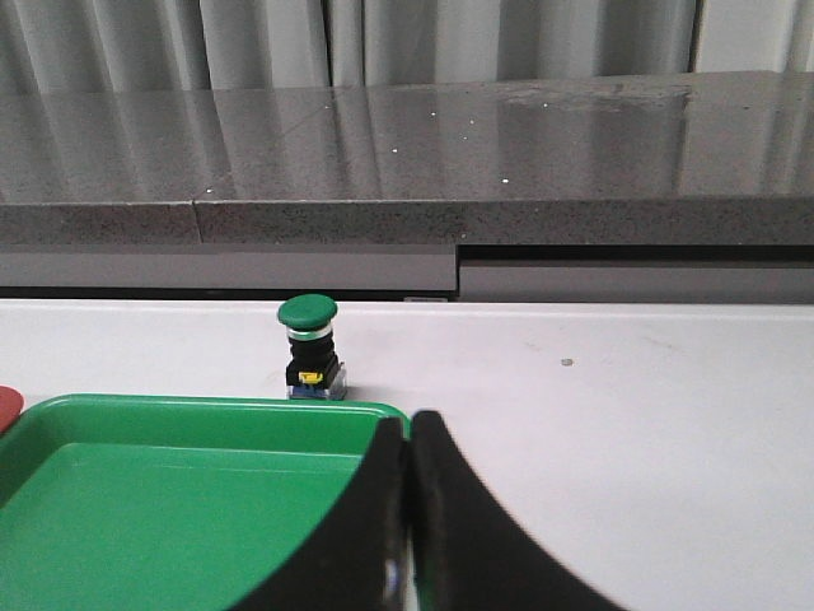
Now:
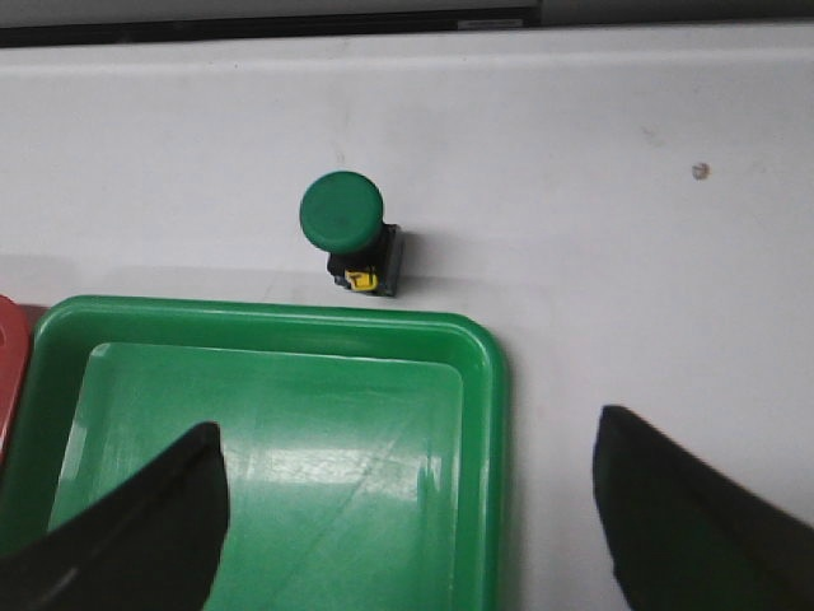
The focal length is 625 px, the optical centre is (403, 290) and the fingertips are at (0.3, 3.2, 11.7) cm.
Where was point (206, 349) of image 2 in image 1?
[162, 447]
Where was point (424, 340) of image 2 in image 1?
[349, 425]
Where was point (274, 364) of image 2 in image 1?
[220, 457]
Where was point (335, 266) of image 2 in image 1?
[292, 369]
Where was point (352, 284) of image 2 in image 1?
[303, 379]
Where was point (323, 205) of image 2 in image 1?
[296, 304]
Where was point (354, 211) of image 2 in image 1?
[317, 309]
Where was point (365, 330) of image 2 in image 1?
[302, 416]
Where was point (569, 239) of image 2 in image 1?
[472, 391]
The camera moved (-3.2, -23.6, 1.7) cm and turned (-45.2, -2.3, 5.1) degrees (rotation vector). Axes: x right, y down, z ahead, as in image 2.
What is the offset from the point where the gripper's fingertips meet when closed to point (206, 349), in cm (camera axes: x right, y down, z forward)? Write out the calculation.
Match in image 1: (162, 447)
Lens distortion: small
Without the rotation = (162, 447) rotated by (45.2, 2.3, -5.1) degrees = (157, -60)
Parallax in y = -60 - 349 = -409 px
Pixels from centre = -60 - 290 = -350 px
Depth = (focal length × move down - pixels from centre × move ahead) / parallax = (625 × (-23.6) - (-350) × 1.7) / (-409) = (-14750 - (-595)) / (-409) = -14155 / (-409) = 34.6 cm
Right of the camera = (x - centre x) × depth / focal length = (206 - 403) × 34.6 / 625 = -10.9 cm
Down from the camera = (y - centre y) × depth / focal length = (349 - 290) × 34.6 / 625 = 3.3 cm
Offset = (right, down, depth) - fingertips = (-10.9, 3.3, 34.6) - (0.3, 3.2, 11.7) = (-11.2, 0.1, 22.9) cm
Between the fingers? no
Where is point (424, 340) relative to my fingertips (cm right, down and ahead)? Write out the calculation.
Match in image 1: (349, 425)
Lens distortion: small
Without the rotation = (349, 425) rotated by (45.2, 2.3, -5.1) degrees = (358, -111)
Parallax in y = -111 - 340 = -451 px
Pixels from centre = -111 - 290 = -401 px
Depth = (focal length × move down - pixels from centre × move ahead) / parallax = (625 × (-23.6) - (-401) × 1.7) / (-451) = (-14750 - (-681.7)) / (-451) = -14068.3 / (-451) = 31.2 cm
Right of the camera = (x - centre x) × depth / focal length = (424 - 403) × 31.2 / 625 = 1.0 cm
Down from the camera = (y - centre y) × depth / focal length = (340 - 290) × 31.2 / 625 = 2.5 cm
Offset = (right, down, depth) - fingertips = (1.0, 2.5, 31.2) - (0.3, 3.2, 11.7) = (0.7, -0.7, 19.5) cm
Between the fingers? no
